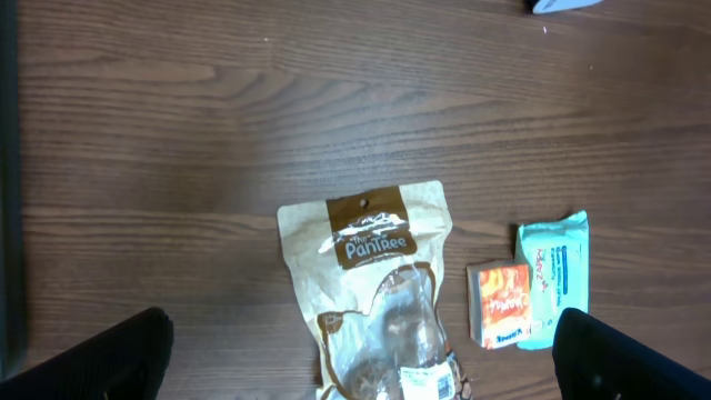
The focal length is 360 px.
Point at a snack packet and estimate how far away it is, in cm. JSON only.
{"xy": [361, 239], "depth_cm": 30.8}
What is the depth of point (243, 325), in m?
0.31
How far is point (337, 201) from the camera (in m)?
0.32
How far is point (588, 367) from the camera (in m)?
0.07
